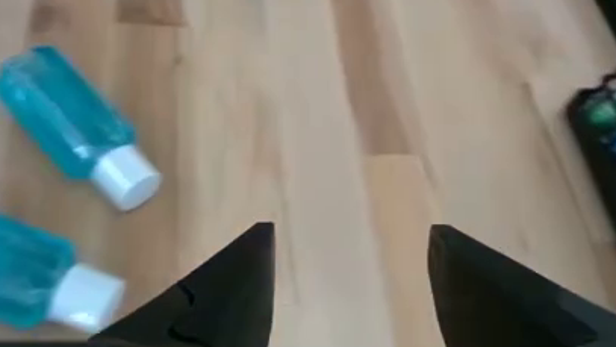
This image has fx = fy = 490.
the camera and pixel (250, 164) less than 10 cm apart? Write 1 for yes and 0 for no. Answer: 0
